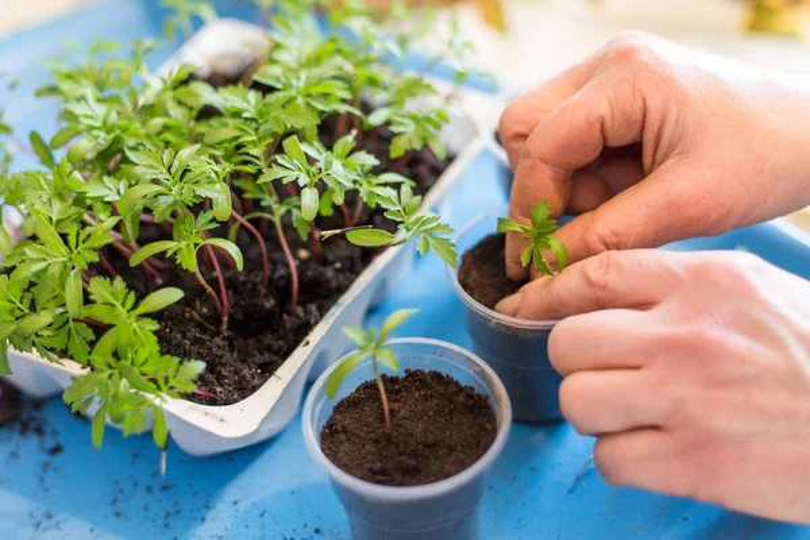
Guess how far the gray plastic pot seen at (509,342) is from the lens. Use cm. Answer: Around 36.9 centimeters.
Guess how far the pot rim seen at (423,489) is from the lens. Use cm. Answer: Around 30.7 centimeters.
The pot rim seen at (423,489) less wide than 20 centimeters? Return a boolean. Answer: True
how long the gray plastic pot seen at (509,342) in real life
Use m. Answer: Maybe 0.080 meters.
